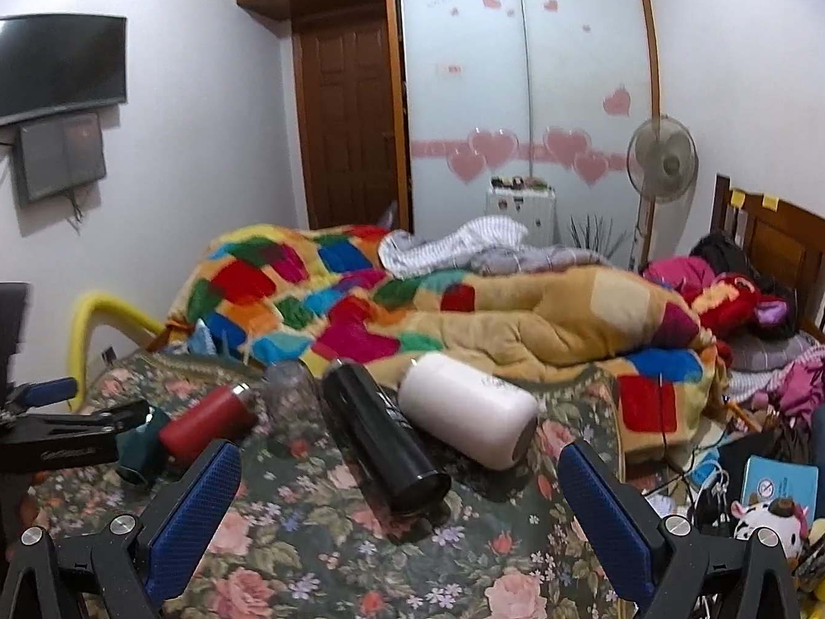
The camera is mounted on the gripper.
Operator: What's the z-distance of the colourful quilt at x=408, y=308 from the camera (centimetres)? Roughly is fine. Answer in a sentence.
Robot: The camera is 88 cm from the colourful quilt.
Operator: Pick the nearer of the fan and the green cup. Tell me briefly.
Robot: The green cup, by the look of it.
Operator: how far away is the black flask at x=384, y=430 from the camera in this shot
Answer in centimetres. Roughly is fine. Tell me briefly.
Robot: Somewhere near 35 cm.
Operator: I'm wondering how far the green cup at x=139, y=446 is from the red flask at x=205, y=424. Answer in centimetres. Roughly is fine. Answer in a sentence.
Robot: I get 9 cm.
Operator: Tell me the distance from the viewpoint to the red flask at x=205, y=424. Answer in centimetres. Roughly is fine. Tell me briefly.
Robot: 40 cm or so.
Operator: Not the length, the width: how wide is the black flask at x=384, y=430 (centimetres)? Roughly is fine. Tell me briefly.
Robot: roughly 6 cm
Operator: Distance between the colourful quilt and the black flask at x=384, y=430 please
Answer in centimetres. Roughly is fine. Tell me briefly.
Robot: Somewhere around 56 cm.
